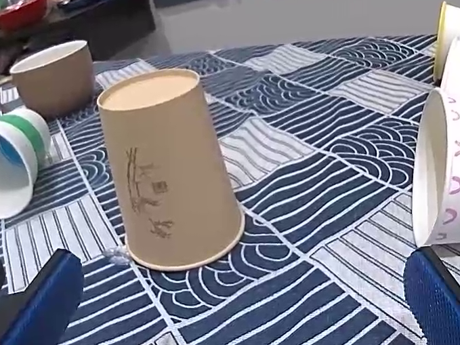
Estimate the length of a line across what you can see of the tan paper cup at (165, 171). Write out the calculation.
Real size ≈ 5.4 cm
Opposite edges: (115, 182), (222, 159)
Apparent size = √((222 − 115)² + (182 − 159)²) = 109 px
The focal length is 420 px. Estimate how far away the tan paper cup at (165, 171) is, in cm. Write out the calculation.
Distance = focal length × real size ÷ apparent size = 420 × 5.4 ÷ 109 = 20.8 cm
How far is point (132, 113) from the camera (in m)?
0.177
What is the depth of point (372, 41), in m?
0.475
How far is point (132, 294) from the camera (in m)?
0.197
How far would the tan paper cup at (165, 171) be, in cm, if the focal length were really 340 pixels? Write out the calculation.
Distance = focal length × real size ÷ apparent size = 340 × 5.4 ÷ 109 = 16.8 cm
